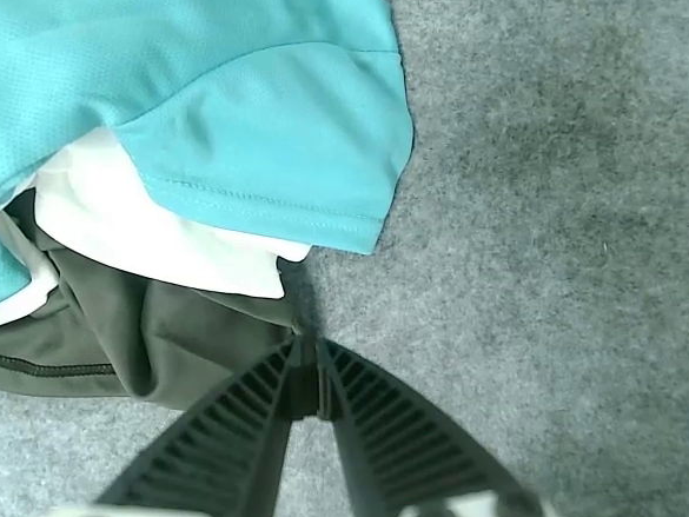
Find which of the spot at <431, 411> and the white shirt at <148, 242> lies farther from the camera. Answer in JSON.
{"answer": "white shirt at <148, 242>"}
How far back is the dark olive shirt at <113, 343> relative to the teal shirt at <207, 107>, as seen by the camera? I need it in centimeters. Roughly is fine. Answer in JSON.
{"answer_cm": 4}
What's the z-distance of the spot at <258, 230> from the camera? I need it in centimeters. Roughly is fine. Answer in JSON.
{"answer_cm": 22}
Length of the straight line joining the spot at <258, 230> and the dark olive shirt at <113, 343>? I need it in centimeters. Roughly is fine. Answer in JSON.
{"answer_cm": 8}
Tell me if the spot at <515, 79> is nearer to the camera than 36 centimeters. Answer in JSON.
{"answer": true}
what is distance of the spot at <507, 357> to the camera
I need it in centimeters. Roughly is fine. Answer in JSON.
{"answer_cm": 25}
Quick check: how far is the white shirt at <148, 242> from the spot at <663, 204>? I need it in centimeters. Roughly is fine. Answer in JSON.
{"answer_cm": 22}
